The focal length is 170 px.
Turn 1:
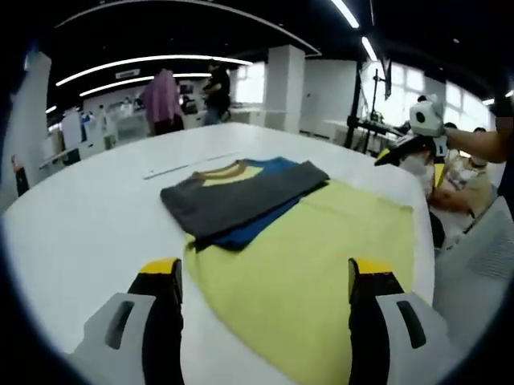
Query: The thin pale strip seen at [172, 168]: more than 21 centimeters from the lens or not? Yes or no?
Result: yes
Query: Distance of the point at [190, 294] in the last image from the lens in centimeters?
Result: 13.3 centimeters
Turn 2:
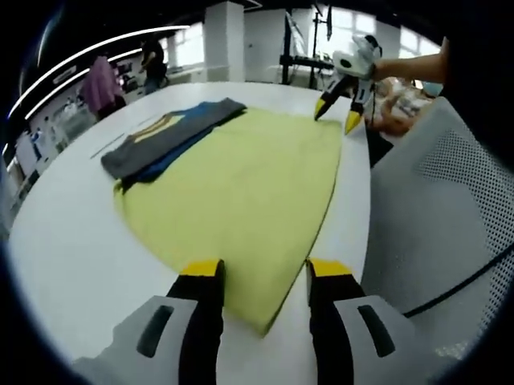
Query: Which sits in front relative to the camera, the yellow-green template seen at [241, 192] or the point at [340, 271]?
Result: the point at [340, 271]
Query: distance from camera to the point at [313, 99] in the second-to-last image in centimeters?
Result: 450.1 centimeters
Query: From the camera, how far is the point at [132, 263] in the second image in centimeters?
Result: 11.3 centimeters
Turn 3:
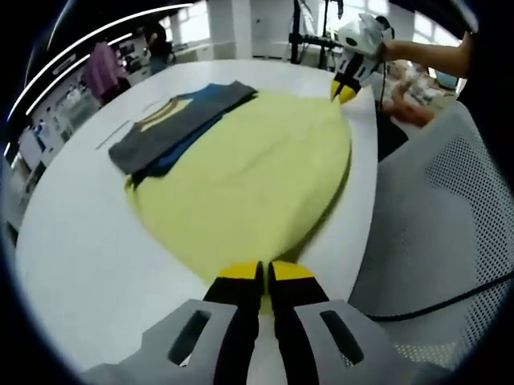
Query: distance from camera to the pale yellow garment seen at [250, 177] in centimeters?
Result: 19.5 centimeters
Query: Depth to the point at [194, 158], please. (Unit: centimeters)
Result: 21.8 centimeters
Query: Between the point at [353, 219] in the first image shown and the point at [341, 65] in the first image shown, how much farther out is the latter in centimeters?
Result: 330.2 centimeters
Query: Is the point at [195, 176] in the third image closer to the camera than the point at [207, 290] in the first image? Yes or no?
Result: no
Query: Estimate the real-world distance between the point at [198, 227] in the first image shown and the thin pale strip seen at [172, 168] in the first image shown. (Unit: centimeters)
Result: 26.2 centimeters
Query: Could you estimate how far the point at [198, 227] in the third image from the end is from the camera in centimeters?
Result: 20.9 centimeters
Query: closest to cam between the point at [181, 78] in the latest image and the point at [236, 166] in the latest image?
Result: the point at [236, 166] in the latest image
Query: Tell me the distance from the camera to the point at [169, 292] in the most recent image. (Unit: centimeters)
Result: 11.9 centimeters
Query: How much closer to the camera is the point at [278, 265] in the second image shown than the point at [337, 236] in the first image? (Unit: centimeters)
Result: 9.4 centimeters
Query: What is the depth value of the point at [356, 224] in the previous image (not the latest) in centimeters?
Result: 15.3 centimeters
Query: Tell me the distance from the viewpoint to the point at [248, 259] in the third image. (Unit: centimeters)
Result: 13.5 centimeters
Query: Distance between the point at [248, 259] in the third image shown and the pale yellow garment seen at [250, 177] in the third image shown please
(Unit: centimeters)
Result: 9.5 centimeters
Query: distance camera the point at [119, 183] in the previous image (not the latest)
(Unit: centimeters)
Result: 18.0 centimeters
